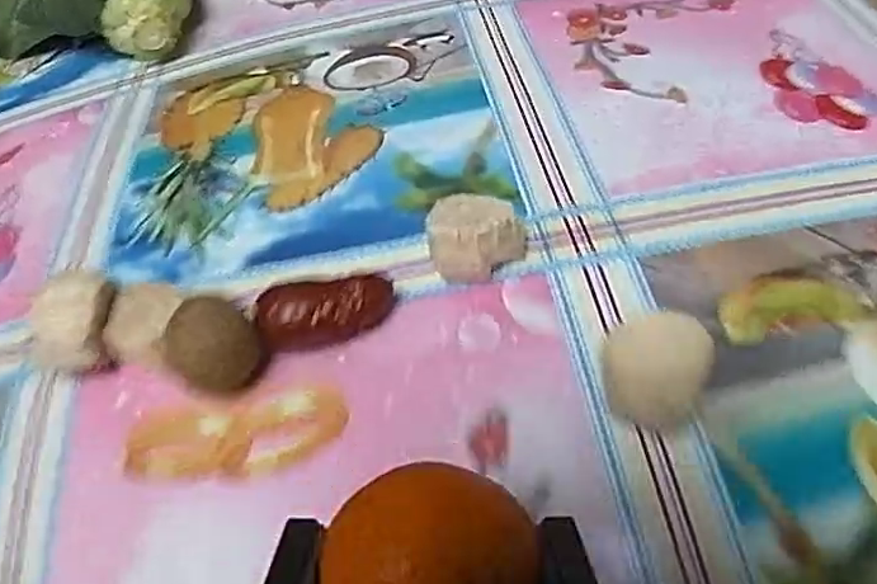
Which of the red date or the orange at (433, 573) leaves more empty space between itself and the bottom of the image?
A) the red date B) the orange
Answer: A
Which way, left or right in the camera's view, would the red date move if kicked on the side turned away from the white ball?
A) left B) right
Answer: B
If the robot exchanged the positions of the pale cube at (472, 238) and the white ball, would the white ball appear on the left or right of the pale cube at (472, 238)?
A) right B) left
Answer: B
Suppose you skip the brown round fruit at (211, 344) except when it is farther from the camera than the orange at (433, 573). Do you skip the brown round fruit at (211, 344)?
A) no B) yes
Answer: A
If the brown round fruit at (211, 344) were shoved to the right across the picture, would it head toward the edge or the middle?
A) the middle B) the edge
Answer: A
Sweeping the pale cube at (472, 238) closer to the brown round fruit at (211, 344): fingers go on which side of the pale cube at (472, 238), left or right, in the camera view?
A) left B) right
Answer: B
